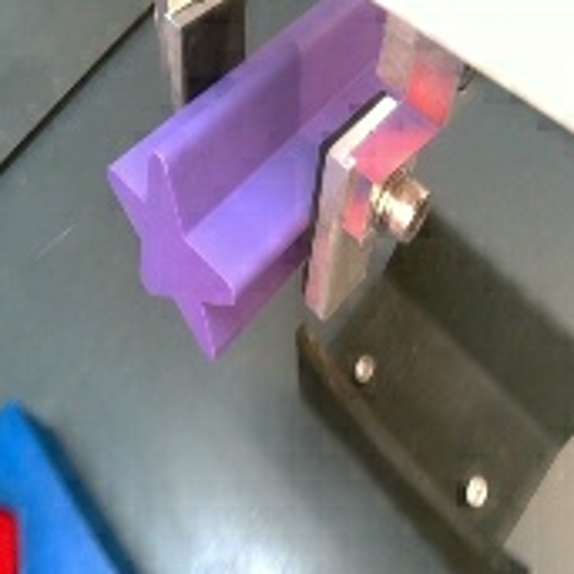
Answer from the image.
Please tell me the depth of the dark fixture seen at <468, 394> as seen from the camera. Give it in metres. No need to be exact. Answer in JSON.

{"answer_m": 0.30}

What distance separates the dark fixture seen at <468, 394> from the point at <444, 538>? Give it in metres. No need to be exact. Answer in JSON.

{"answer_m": 0.07}

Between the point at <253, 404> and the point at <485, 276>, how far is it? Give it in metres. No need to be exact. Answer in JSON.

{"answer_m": 0.14}

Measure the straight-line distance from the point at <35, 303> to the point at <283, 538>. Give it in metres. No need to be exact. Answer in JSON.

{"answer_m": 0.20}

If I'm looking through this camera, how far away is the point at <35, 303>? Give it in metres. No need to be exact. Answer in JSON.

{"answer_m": 0.34}

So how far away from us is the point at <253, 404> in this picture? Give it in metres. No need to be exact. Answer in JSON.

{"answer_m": 0.31}

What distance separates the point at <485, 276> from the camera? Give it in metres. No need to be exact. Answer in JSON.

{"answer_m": 0.30}

